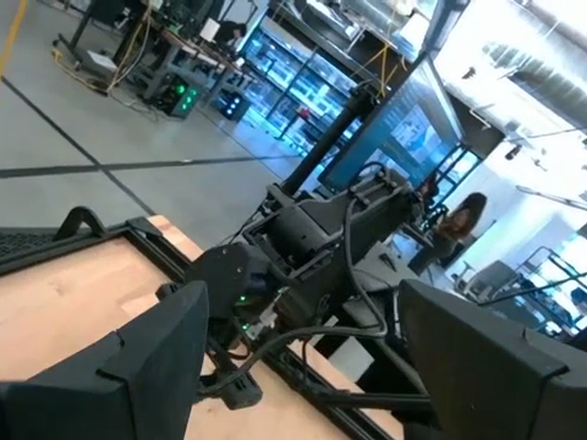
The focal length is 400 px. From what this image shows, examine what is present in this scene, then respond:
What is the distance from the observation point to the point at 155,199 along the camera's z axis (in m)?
2.949

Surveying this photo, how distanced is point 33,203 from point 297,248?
2101mm

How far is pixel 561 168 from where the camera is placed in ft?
16.893

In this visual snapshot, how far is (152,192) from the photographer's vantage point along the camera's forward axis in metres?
3.014

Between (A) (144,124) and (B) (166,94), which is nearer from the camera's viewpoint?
(A) (144,124)

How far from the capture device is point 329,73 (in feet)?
17.975

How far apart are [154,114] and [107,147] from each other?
1715mm

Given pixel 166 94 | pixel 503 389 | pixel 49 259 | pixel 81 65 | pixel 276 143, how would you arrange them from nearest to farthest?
pixel 503 389 → pixel 49 259 → pixel 81 65 → pixel 166 94 → pixel 276 143

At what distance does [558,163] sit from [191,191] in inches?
178.88

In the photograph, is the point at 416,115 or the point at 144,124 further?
the point at 144,124

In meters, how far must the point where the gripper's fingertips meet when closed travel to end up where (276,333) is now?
0.687

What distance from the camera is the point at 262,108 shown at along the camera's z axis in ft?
18.633

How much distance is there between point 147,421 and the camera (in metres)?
0.064

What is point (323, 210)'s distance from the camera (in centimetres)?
46.5

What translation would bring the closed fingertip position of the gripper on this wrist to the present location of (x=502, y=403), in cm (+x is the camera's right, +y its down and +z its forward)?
(3.4, 1.1, -4.0)

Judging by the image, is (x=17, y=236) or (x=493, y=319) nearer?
(x=493, y=319)

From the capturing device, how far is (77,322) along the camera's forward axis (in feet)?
1.751

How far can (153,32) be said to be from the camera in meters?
4.382

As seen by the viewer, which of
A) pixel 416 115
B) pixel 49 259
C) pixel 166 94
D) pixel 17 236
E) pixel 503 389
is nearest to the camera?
pixel 503 389

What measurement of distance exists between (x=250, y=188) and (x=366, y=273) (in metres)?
3.722

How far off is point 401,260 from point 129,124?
329.0 centimetres

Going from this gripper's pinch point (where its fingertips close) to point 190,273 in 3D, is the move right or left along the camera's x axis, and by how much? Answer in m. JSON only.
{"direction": "left", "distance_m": 0.104}

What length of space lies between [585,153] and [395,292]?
4919 millimetres

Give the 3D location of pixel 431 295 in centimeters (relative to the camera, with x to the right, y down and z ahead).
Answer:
(3.2, 1.8, 9.5)

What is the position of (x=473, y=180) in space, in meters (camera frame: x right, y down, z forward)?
(2.365, -0.523, 5.388)

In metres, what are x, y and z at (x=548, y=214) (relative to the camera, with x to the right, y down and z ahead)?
(3.202, -0.068, 5.197)

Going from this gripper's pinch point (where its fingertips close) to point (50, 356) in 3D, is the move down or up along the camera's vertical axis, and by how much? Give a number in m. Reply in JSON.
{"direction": "down", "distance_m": 0.150}
